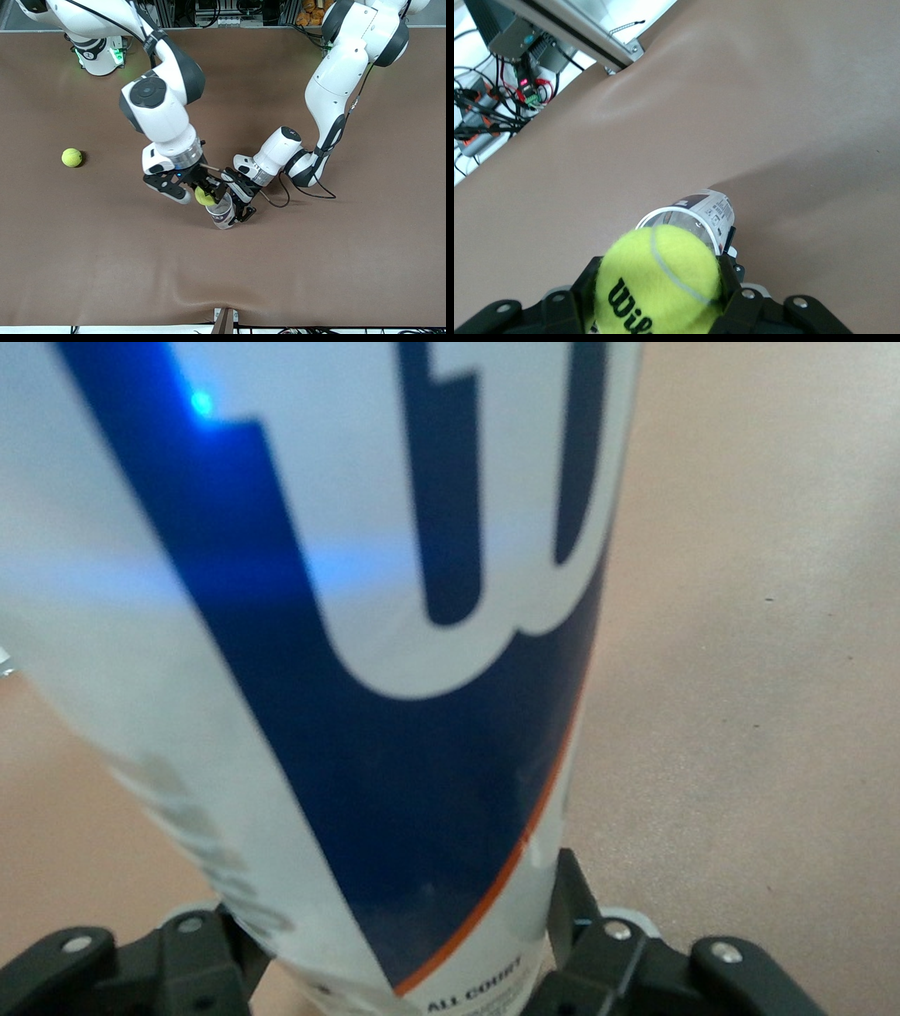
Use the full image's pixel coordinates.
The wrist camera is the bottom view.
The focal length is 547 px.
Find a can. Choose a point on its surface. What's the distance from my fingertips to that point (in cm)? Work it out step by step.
Where the fingertips would meet: pixel (419, 891), depth ≈ 16.4 cm
Can: pixel (380, 651), depth ≈ 5.2 cm
Ahead = object depth - fingertip depth = 5.2 - 16.4 = -11.2 cm
Right of the fingertips ≈ 0.3 cm
Down from the fingertips ≈ -6.5 cm
Distance = √(ahead² + right² + down²) = √((-11.2)² + 0.3² + (-6.5)²) = 13.0 cm
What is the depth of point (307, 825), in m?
0.064
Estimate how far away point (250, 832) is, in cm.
6.6
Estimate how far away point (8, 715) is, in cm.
29.7
